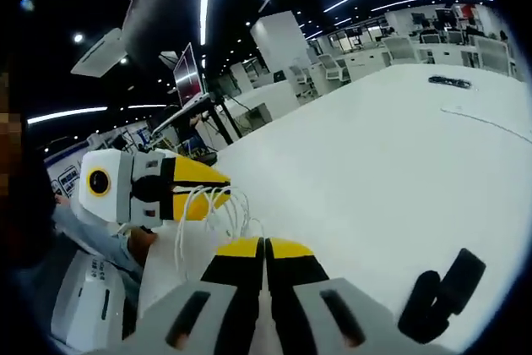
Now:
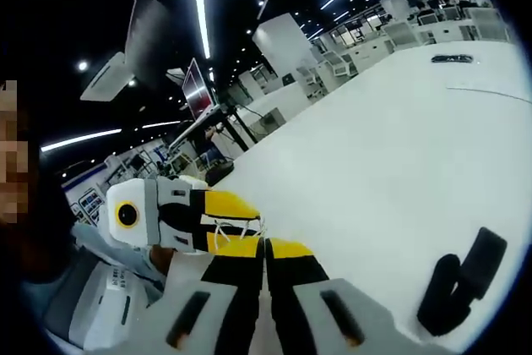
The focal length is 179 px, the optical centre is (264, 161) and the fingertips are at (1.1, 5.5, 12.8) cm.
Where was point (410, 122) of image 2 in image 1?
[400, 136]
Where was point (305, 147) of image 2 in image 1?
[292, 147]
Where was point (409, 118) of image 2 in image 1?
[399, 133]
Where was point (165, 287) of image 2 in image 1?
[143, 279]
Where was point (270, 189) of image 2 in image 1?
[254, 185]
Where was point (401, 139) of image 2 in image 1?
[390, 152]
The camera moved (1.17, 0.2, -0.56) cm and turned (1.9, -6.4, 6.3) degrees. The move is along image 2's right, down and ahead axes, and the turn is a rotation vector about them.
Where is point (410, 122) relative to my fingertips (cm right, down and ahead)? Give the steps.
Match in image 1: (400, 136)
Lens distortion: too large to triangulate
Depth ≈ 19.7 cm
Right of the camera ≈ 22.1 cm
Down from the camera ≈ -5.9 cm
Offset = (right, down, depth) - fingertips = (22.1, -5.9, 19.7) - (1.1, 5.5, 12.8) = (21.0, -11.4, 6.9) cm
Between the fingers? no
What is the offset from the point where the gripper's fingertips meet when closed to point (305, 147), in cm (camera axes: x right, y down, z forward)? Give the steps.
Match in image 1: (292, 147)
Lens distortion: small
Without the rotation = (292, 147) rotated by (-1.9, 6.4, -6.3) degrees = (311, 149)
Disparity in x = 311 - 305 = 6 px, too small to triangulate
Depth ≈ 34.8 cm
Right of the camera = (x - centre x) * depth / focal length = (305 - 264) * 34.8 / 179 = 8.0 cm
Down from the camera = (y - centre y) * depth / focal length = (147 - 161) * 34.8 / 179 = -2.7 cm
Offset = (right, down, depth) - fingertips = (8.0, -2.7, 34.8) - (1.1, 5.5, 12.8) = (6.9, -8.2, 22.0) cm
Between the fingers? no
